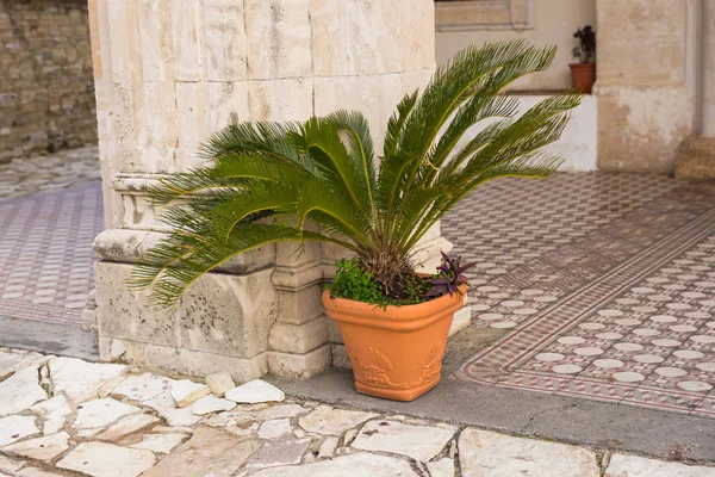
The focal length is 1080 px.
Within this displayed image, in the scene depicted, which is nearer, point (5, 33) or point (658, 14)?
point (658, 14)

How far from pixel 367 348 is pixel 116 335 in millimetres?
1432

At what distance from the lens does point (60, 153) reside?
52.2ft

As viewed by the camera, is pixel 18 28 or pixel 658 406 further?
pixel 18 28

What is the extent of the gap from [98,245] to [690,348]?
2.98 m

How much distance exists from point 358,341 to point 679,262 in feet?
10.6

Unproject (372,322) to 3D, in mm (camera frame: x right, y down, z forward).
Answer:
(64, 362, 4648)

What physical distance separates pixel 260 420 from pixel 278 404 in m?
0.19

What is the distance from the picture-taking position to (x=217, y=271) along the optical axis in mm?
5066

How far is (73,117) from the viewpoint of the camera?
54.2ft

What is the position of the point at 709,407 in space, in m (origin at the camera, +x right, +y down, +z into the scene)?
(1.47, 0.70, 4.50)

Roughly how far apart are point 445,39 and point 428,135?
316 inches

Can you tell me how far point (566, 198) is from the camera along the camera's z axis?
970cm

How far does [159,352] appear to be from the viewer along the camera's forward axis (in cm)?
530

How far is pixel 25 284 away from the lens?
7367 millimetres

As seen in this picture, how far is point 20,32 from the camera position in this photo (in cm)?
1530

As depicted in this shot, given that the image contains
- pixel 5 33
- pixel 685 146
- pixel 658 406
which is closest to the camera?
pixel 658 406

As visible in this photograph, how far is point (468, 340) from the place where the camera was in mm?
5586

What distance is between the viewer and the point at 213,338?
5.11 meters

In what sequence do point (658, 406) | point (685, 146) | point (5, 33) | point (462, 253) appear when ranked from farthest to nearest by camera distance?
1. point (5, 33)
2. point (685, 146)
3. point (462, 253)
4. point (658, 406)

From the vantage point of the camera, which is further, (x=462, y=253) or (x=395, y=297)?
(x=462, y=253)

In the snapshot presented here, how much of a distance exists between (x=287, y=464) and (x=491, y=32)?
874 cm

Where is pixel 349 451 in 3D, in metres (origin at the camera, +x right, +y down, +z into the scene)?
(-0.03, 0.84, 4.27)
